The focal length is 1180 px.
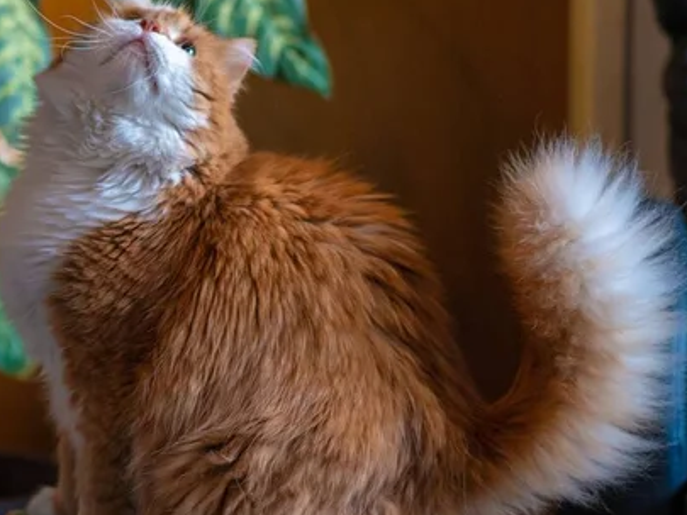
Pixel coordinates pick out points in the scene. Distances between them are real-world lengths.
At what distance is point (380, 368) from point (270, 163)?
0.23m

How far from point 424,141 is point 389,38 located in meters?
0.17

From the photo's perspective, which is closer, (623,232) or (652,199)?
(623,232)

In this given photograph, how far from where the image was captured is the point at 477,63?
182 centimetres

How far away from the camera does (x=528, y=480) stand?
1048 mm

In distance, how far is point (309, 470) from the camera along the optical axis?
997 millimetres

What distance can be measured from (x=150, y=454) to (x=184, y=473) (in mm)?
38

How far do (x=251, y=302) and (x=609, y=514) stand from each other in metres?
0.43

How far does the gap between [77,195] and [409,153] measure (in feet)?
2.83

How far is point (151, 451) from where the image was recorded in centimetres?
102

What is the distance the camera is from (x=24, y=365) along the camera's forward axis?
1.46 meters

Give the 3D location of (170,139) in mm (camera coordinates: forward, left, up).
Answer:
(1038, 153, 105)

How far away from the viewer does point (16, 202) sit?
43.0 inches

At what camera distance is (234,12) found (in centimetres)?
142

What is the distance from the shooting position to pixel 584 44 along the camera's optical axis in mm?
1737

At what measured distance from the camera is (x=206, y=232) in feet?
3.44

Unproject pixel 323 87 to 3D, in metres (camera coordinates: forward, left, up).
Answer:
(1.45, 0.03, 0.21)

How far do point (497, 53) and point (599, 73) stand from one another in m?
0.16

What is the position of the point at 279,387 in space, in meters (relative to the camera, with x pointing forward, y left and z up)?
(1.00, 0.06, -0.11)

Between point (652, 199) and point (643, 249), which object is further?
point (652, 199)
